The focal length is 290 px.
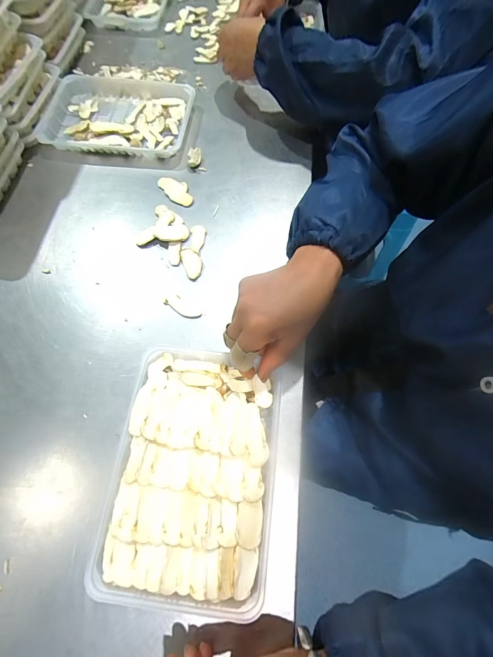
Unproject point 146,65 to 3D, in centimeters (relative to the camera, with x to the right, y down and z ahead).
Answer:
(-20.1, -53.1, 58.5)

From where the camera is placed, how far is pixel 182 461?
0.943ft

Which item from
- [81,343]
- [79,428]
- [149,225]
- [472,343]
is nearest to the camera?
[472,343]

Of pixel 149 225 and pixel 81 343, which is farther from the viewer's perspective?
pixel 149 225

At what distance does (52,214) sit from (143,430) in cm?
38.0

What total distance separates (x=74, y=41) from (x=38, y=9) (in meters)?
0.065

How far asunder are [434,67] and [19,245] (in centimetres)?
61.0

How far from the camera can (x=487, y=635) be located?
22.8 cm

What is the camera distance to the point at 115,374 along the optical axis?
35.2 cm

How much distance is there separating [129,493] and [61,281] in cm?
29.5

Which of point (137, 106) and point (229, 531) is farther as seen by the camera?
point (137, 106)

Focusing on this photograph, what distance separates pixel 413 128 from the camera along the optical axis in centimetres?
27.3

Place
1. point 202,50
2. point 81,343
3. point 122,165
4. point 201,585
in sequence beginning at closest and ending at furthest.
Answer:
point 201,585 → point 81,343 → point 122,165 → point 202,50

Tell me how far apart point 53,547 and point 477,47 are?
766 millimetres

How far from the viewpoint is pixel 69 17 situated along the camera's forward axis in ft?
1.933

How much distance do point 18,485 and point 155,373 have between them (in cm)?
18.6

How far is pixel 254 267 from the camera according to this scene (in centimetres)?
42.3

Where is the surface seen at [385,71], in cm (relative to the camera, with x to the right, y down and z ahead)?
(17.5, -32.5, 36.5)

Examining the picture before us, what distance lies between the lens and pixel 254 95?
539 mm

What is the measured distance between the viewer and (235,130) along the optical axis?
50.6 centimetres

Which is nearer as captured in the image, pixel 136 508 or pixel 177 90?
pixel 136 508

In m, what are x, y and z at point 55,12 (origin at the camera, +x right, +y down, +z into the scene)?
(-0.363, -0.601, 0.552)

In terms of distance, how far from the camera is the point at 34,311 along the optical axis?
390 millimetres
